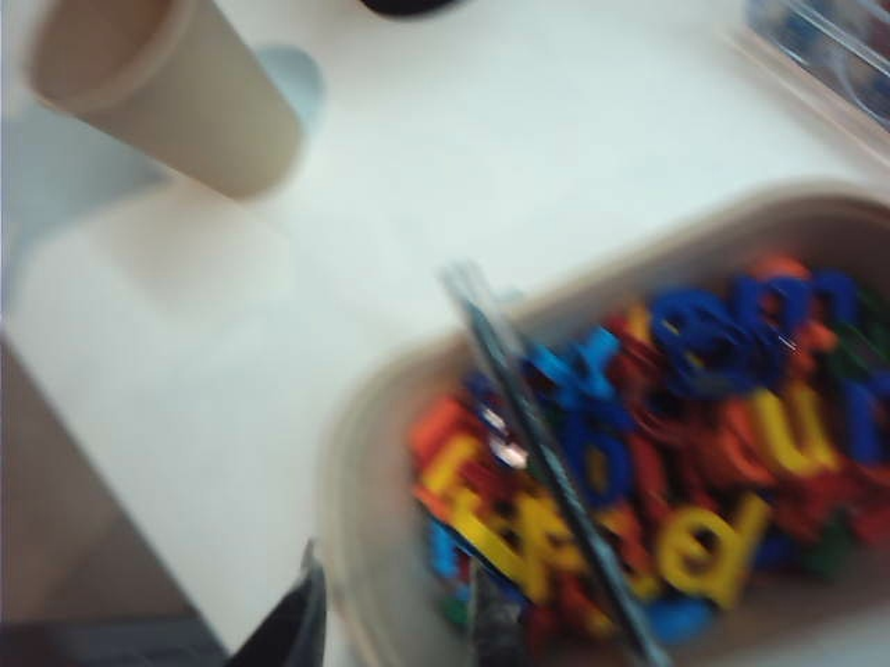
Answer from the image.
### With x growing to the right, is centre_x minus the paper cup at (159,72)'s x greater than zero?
yes

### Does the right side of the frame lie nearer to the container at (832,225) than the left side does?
yes

